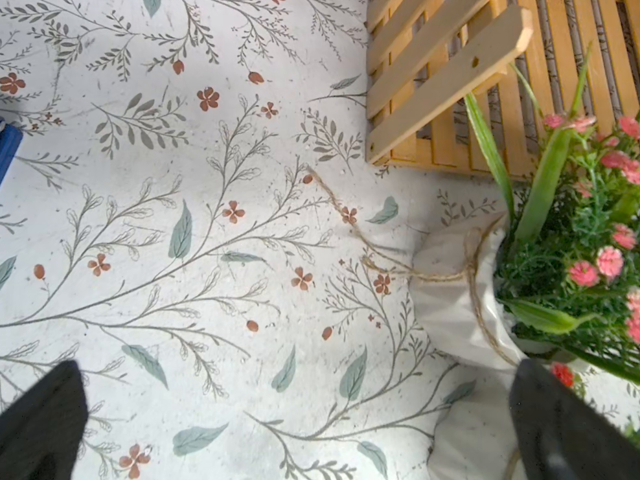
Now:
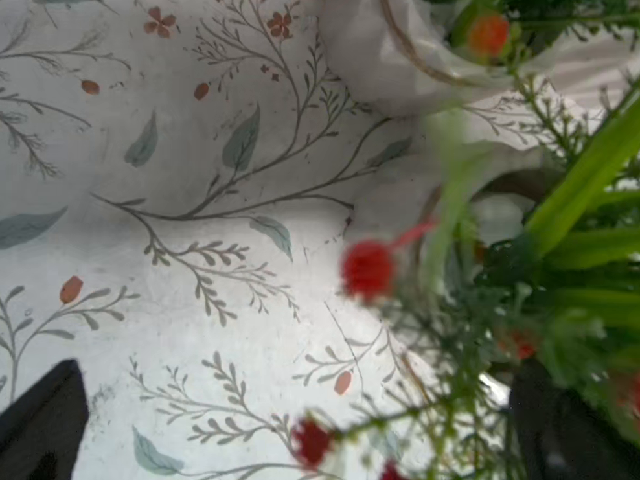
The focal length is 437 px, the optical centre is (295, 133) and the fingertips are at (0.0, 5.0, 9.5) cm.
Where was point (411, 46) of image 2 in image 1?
[496, 343]
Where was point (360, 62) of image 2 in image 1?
[451, 334]
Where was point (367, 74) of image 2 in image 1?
[455, 342]
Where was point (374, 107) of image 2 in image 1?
[449, 355]
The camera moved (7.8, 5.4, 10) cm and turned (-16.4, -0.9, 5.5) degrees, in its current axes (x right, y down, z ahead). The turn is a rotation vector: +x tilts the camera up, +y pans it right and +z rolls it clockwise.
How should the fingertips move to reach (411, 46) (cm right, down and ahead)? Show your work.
Same point in image 1: (496, 343)
Lens distortion: small, but non-square pixels can throw off triangulation
Depth by eye: about 15.5 cm
Right of the camera: about 4.1 cm
Down from the camera: about -2.9 cm
From the fingertips = (right, down, depth) - fingertips = (4.1, -2.9, 15.5) - (0.0, 5.0, 9.5) = (4.1, -7.9, 6.0) cm
Is that point where the fingertips would close? no
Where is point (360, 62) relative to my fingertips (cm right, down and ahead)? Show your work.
Same point in image 1: (451, 334)
Lens distortion: small, but non-square pixels can throw off triangulation
Depth by eye: about 18.3 cm
Right of the camera: about 2.7 cm
Down from the camera: about -2.8 cm
From the fingertips = (right, down, depth) - fingertips = (2.7, -2.8, 18.3) - (0.0, 5.0, 9.5) = (2.7, -7.8, 8.8) cm
Is that point where the fingertips would close? no
